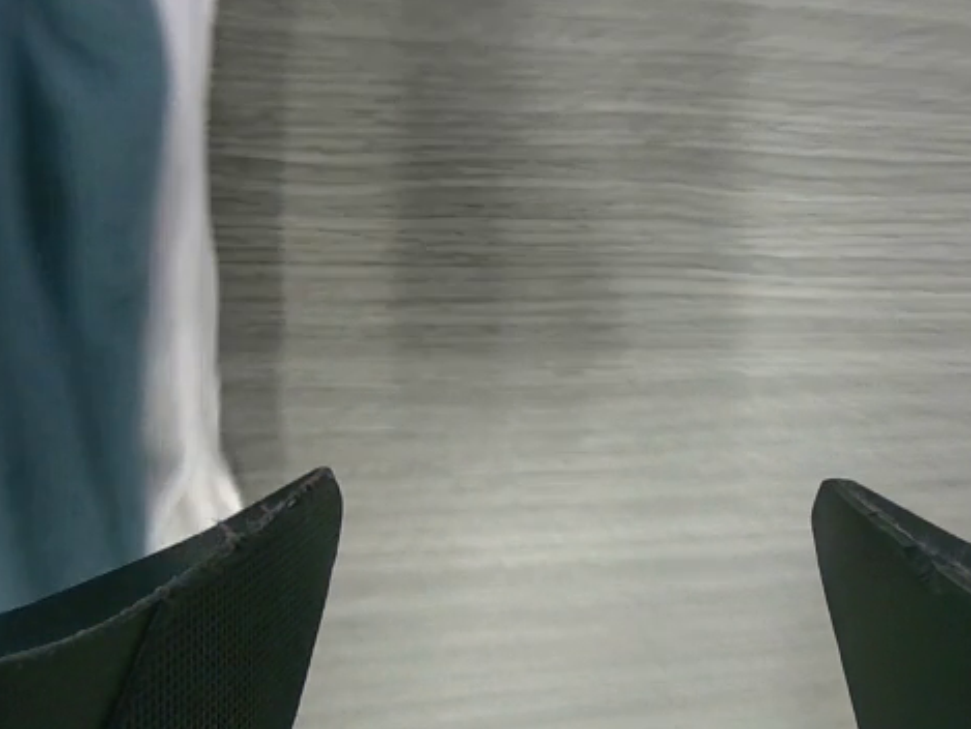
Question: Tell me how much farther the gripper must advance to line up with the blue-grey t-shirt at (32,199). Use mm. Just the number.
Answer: 57

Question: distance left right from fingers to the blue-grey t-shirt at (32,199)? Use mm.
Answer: left 115

